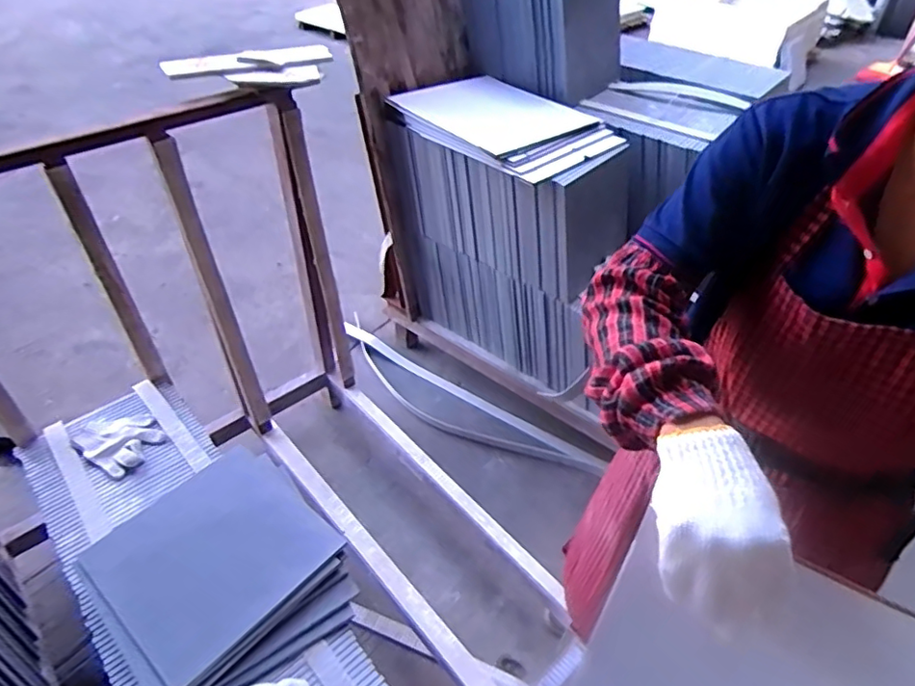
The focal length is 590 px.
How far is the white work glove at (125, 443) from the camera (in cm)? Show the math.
Edges: (94, 465), (149, 415)
Actual span ≈ 14.9 cm
Span in pixels = sqrt((149 - 94)^2 + (465 - 415)^2) = 74 px
Distance from the camera = focal length * actual span / span in pixels = 590 * 14.9 / 74 = 118.8 cm
